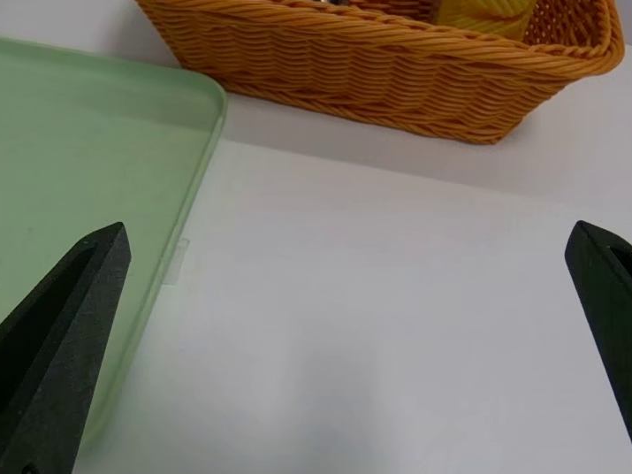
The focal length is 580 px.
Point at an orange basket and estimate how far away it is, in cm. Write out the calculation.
Pixel: (352, 61)
Edge pixels: (167, 43), (622, 43)
Apparent span = 622 - 167 = 455 px
Real span: about 26.2 cm
Distance = focal length * real span / apparent span = 580 * 26.2 / 455 = 33.4 cm
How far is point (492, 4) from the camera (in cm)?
36.0
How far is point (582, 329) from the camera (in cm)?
29.8
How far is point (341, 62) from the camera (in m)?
0.332
